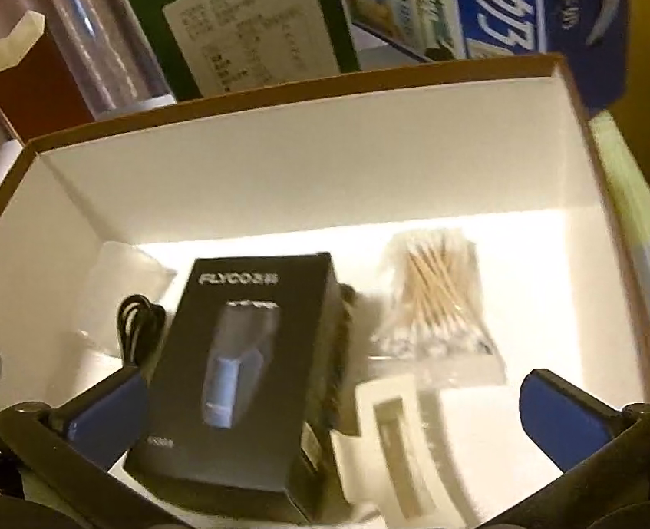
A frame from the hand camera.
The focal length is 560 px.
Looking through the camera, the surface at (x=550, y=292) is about 0.310 meters away.
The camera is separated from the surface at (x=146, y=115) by 0.327 meters.
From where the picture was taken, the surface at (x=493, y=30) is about 0.364 meters away.
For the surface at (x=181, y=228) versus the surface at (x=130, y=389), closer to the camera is the surface at (x=130, y=389).
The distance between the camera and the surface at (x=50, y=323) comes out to 0.362 meters.
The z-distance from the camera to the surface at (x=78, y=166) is 0.367 meters.
